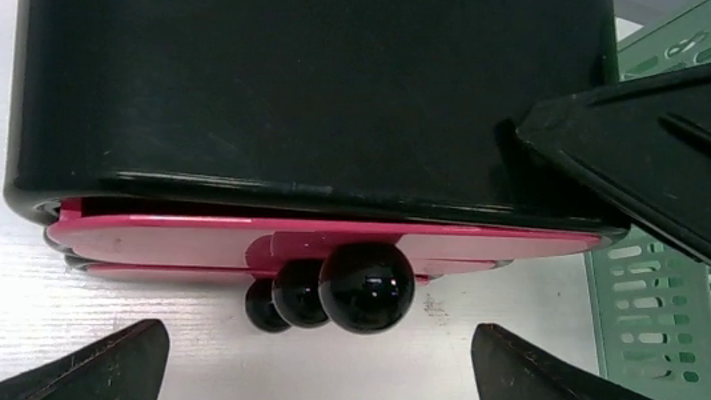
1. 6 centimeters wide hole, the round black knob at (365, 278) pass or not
Yes
